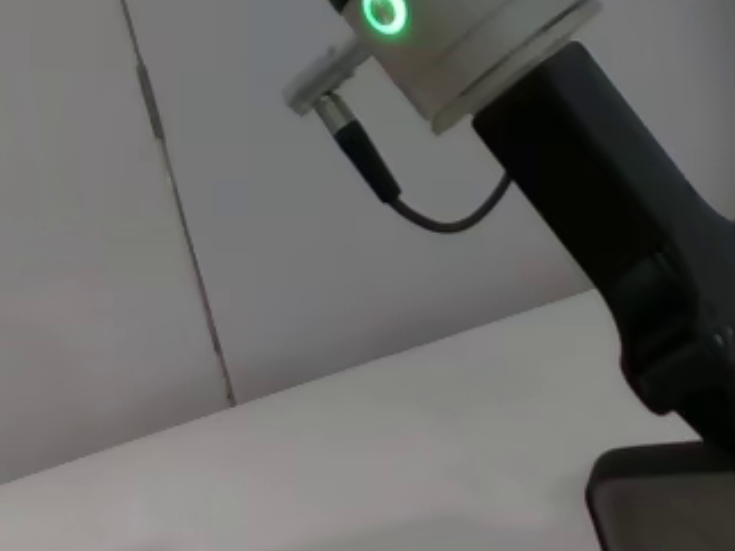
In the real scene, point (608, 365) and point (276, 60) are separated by 27.2 centimetres, point to point.
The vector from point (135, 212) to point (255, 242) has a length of 7.7 centimetres.
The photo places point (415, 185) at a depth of 88.4 centimetres.
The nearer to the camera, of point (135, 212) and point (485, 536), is point (485, 536).
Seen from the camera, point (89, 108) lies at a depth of 81.5 centimetres.
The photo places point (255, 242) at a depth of 86.2 centimetres.
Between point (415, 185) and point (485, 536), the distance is 32.1 centimetres.
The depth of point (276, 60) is 84.0 centimetres.
